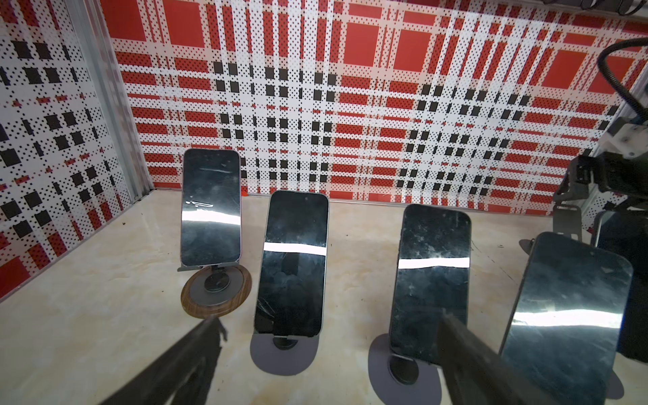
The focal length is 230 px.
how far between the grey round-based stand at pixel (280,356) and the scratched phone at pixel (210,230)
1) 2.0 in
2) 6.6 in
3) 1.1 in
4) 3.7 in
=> 2) 6.6 in
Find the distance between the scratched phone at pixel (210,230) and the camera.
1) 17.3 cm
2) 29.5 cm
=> 2) 29.5 cm
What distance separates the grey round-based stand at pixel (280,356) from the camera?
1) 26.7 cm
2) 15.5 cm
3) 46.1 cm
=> 1) 26.7 cm
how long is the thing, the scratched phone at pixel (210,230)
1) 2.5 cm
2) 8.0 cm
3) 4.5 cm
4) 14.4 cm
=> 4) 14.4 cm
